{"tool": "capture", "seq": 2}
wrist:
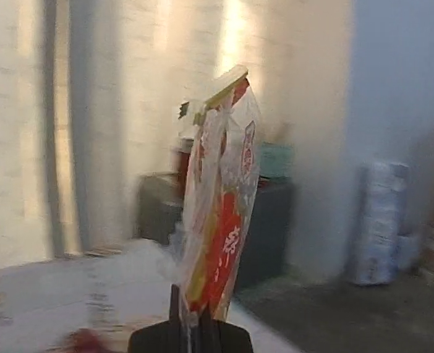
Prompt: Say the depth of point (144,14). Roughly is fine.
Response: about 115cm

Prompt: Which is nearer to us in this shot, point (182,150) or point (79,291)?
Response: point (79,291)

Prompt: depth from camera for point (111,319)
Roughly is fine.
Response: about 46cm

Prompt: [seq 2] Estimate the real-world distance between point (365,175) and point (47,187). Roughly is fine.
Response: about 116cm

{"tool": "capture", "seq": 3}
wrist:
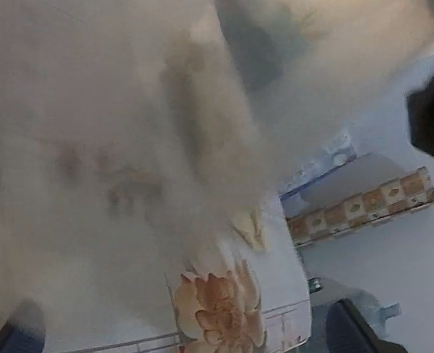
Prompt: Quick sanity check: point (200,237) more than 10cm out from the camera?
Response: yes

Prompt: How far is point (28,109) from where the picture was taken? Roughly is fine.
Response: about 17cm

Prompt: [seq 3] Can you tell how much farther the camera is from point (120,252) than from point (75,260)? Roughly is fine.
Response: about 3cm

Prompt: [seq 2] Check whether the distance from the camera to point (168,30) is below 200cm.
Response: yes

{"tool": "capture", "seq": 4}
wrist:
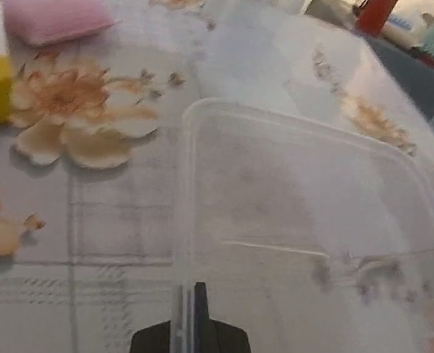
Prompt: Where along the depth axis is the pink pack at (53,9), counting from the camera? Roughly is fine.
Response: about 26cm

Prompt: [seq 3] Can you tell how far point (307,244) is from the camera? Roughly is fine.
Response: about 173cm

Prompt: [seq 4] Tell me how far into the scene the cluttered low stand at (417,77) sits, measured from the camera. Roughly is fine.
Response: about 109cm

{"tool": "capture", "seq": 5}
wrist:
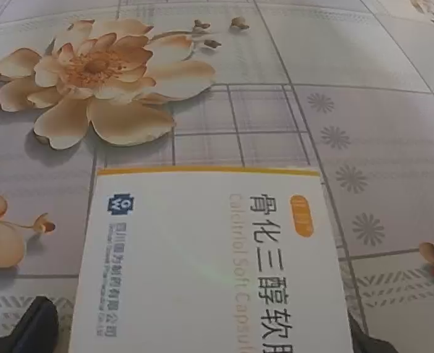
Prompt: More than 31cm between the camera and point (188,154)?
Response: no

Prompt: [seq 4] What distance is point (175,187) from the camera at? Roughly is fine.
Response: about 21cm

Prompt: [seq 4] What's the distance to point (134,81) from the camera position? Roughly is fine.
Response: about 27cm

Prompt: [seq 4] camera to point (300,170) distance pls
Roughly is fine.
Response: about 26cm

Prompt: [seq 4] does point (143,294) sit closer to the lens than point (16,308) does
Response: no

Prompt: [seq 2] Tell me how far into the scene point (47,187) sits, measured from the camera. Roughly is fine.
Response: about 108cm

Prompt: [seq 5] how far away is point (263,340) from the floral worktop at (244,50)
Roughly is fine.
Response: about 17cm

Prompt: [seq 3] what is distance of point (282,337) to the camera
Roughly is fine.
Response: about 30cm

